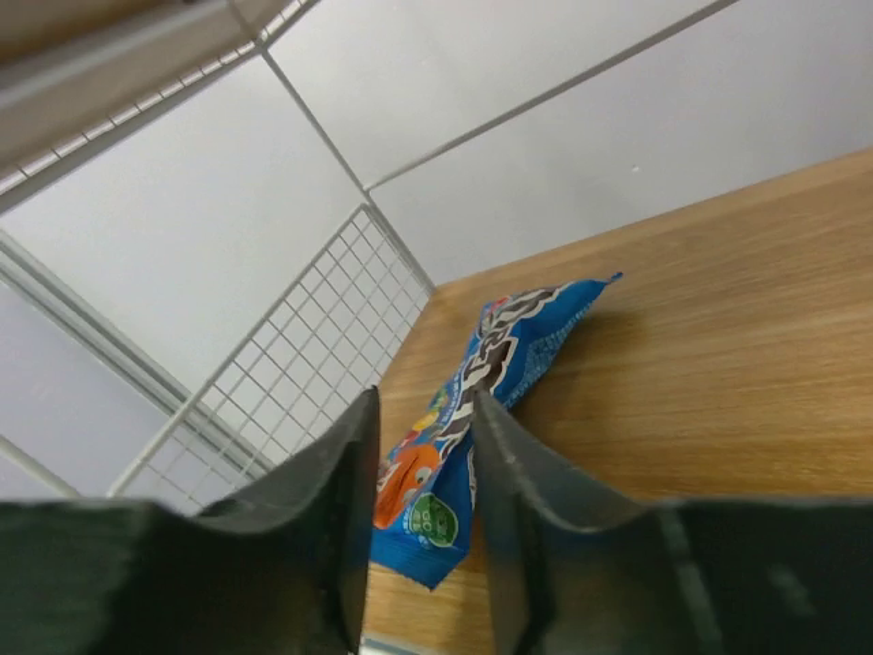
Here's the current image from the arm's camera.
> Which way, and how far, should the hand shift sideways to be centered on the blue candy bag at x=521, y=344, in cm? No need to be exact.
right 3
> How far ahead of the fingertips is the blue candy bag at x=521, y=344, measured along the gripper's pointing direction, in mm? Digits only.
35
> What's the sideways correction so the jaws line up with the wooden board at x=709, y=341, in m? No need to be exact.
right 0.09
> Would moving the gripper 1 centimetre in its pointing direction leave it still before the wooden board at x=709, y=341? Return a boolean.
true
